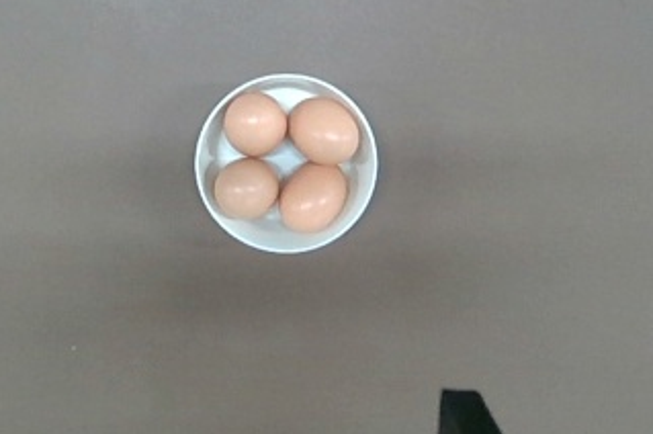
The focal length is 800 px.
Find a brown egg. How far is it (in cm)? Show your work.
Pixel: (312, 201)
Edges: (286, 224), (339, 171)
Size in the image = √((339 - 286)² + (224 - 171)²) = 75 px
Physical size ≈ 5.0 cm
Depth = focal length × physical size / size in the image = 800 × 5.0 / 75 = 53.3 cm
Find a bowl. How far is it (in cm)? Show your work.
Pixel: (289, 89)
Edges: (195, 163), (377, 163)
Size in the image = 377 - 195 = 182 px
Physical size ≈ 12.3 cm
Depth = focal length × physical size / size in the image = 800 × 12.3 / 182 = 54.1 cm
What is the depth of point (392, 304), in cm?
58.5
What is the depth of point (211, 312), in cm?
58.3
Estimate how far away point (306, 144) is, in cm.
52.4
